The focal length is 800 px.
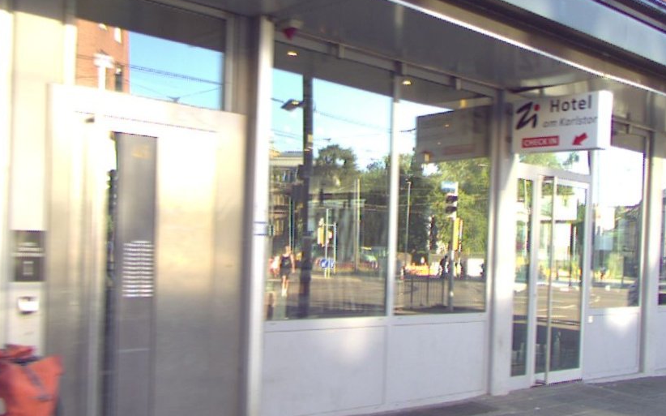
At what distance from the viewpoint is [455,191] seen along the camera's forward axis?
8.29 meters

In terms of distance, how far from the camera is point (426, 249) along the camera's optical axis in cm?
827

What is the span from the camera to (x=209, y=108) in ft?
18.3

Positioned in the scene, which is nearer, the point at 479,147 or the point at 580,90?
the point at 580,90

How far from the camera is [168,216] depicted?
17.7 ft

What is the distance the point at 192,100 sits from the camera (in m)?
5.49

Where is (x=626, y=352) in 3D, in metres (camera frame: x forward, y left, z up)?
(10.09, -3.56, -1.71)

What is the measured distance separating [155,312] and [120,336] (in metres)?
0.29

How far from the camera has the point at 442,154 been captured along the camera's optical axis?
8.80 m

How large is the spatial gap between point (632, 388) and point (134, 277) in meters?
6.07

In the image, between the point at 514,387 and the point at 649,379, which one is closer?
the point at 514,387

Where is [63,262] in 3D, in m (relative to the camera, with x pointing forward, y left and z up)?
(4.82, 1.66, -0.32)

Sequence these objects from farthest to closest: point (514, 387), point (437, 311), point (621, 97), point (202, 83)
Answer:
point (621, 97), point (514, 387), point (437, 311), point (202, 83)

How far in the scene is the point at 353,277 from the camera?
9.05 metres

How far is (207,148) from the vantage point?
18.4ft

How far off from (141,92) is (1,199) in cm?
135

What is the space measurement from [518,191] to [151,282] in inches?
172

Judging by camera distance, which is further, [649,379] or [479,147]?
[649,379]

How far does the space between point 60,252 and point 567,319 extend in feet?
23.9

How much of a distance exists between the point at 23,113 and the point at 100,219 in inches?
30.3

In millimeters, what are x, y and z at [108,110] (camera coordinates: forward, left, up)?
(5007, 1421, 589)

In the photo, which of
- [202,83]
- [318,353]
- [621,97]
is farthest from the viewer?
[621,97]

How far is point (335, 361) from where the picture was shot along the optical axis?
21.5ft
